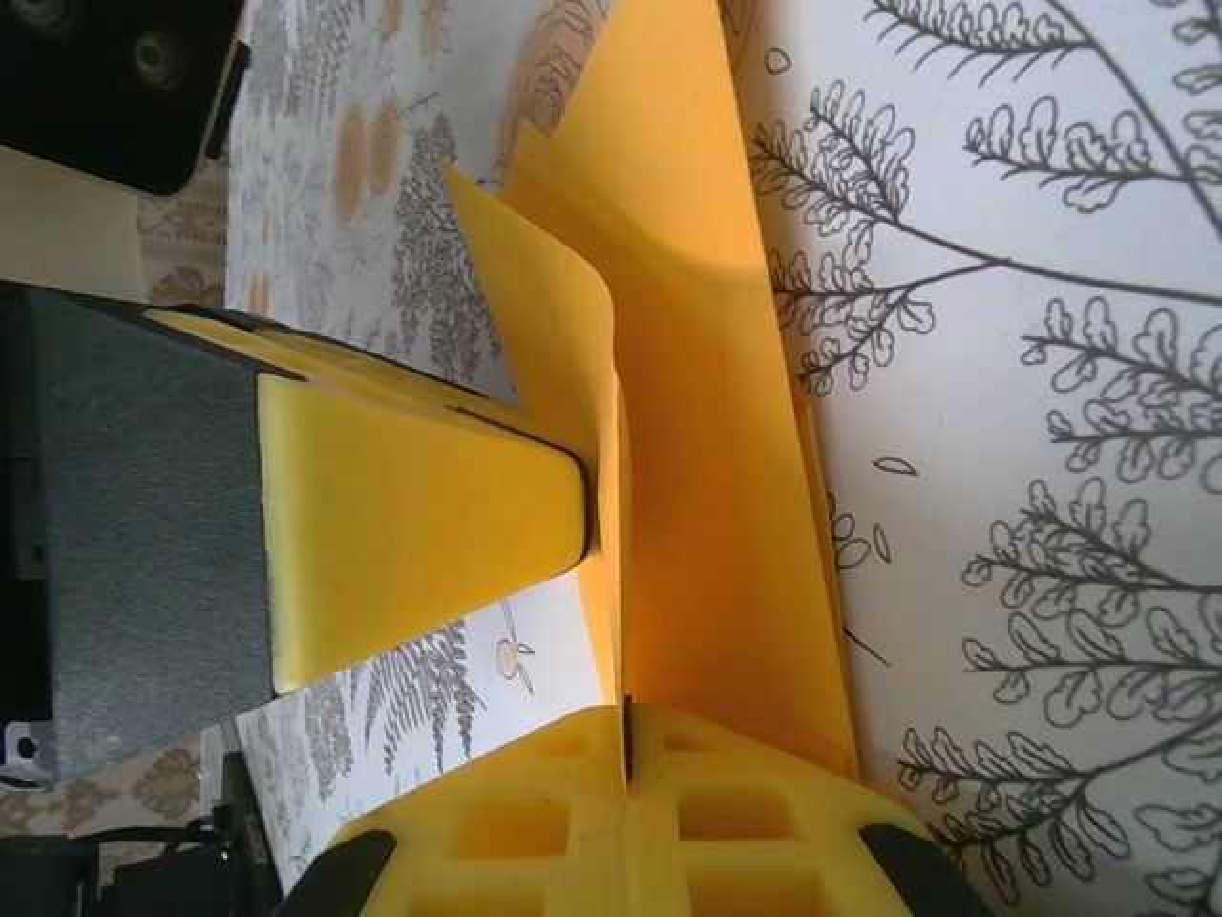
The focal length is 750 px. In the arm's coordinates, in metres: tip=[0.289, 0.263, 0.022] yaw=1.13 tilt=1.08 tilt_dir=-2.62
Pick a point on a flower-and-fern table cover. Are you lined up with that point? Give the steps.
Flower-and-fern table cover: at (986, 176)
Where the gripper would land, going straight down: (700, 726)
Gap right in the image ≈ 0.044 m
Gap up in the image ≈ 0.058 m
Image right, in the arm's axes = (cos(yaw), sin(yaw)) = (cos(1.13), sin(1.13)) = (0.427, 0.904)
Image up, in the arm's axes = (-sin(yaw), cos(yaw)) = (-0.904, 0.427)
Move = gap right · image right + gap up · image up = 0.044 · (0.427, 0.904) + 0.058 · (-0.904, 0.427) = (-0.034, 0.065) m
Goal = tip + move = (0.289, 0.263) + (-0.034, 0.065) = (0.255, 0.328) m
Distance to move = √((-0.034)² + 0.065²) = 0.073 m
Lined up (within 0.02 m)? 0.073 ≥ 0.02, so no
